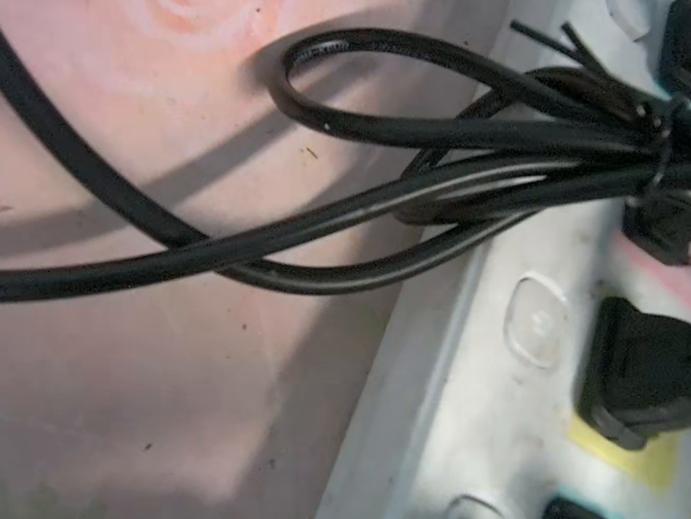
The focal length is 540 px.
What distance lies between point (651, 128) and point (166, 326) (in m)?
0.089

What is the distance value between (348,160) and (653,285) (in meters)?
0.074

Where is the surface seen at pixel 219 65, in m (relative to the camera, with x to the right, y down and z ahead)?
(-0.025, -0.036, 0.110)

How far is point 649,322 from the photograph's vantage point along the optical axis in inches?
4.10

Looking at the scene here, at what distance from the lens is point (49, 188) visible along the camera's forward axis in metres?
0.095

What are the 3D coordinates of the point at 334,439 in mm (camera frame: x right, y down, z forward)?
(-2, 35, 112)

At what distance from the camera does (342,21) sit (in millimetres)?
123

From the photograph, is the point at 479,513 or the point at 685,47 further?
the point at 685,47

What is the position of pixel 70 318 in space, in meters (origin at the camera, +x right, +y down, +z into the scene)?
(-0.047, 0.010, 0.094)

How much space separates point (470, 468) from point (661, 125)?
0.202ft

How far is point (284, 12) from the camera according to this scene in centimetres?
11.7

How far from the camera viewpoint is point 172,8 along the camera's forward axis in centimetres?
10.7

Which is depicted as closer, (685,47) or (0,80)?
(0,80)

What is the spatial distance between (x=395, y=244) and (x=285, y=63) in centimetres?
4.3

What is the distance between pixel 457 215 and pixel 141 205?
0.177 feet

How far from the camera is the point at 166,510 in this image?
9.8cm

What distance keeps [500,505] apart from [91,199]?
88mm

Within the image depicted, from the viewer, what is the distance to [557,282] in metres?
0.105

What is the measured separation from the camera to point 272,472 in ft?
0.347

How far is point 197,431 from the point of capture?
0.332 ft
